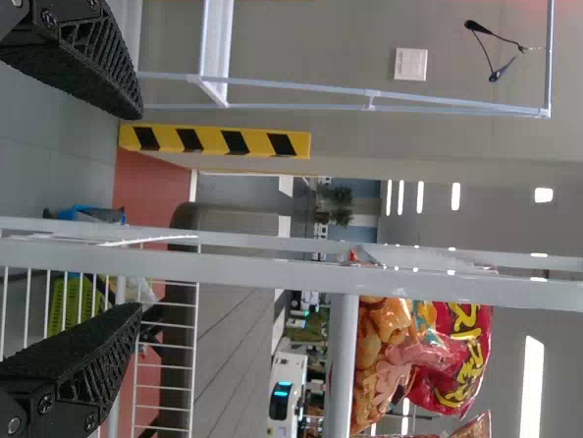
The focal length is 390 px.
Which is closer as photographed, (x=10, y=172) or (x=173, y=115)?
(x=10, y=172)

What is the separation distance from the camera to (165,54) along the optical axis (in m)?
1.607

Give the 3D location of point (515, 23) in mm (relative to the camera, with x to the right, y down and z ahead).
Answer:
(860, -752, 1442)

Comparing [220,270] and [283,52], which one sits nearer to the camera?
[220,270]

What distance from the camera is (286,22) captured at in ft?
5.175

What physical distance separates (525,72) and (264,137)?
3.375ft

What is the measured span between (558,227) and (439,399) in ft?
9.410

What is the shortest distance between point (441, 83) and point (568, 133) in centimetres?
50.1

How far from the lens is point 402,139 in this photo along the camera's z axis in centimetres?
152.1

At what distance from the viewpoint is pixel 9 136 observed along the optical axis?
1087mm

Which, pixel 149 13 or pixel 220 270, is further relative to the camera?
pixel 149 13

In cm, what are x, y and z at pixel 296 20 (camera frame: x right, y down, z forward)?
(2.2, -82.4, 157.2)

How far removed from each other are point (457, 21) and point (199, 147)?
1.144m

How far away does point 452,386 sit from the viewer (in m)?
0.384

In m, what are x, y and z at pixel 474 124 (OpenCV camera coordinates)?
(0.706, -0.366, 1.468)

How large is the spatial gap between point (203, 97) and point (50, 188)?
678mm

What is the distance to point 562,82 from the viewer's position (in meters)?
1.415

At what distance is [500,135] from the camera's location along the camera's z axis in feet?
4.743

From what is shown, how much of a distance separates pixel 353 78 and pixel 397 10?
321mm

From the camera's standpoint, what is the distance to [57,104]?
1.247 metres

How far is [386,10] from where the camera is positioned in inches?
59.72

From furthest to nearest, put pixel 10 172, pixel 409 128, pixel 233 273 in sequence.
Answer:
pixel 409 128 > pixel 10 172 > pixel 233 273

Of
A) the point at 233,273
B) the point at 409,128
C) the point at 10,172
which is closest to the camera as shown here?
the point at 233,273
